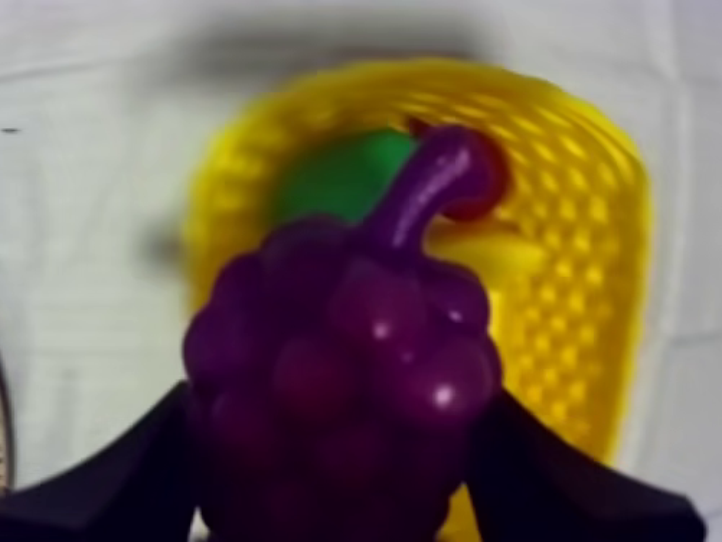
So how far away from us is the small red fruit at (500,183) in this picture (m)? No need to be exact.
0.28 m

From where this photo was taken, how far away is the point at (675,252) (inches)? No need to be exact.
13 in

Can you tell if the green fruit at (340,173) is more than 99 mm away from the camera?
Yes

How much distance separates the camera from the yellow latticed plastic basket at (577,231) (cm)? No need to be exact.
26 cm

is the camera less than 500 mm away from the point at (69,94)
Yes

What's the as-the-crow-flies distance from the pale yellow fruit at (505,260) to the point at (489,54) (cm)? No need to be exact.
12 cm

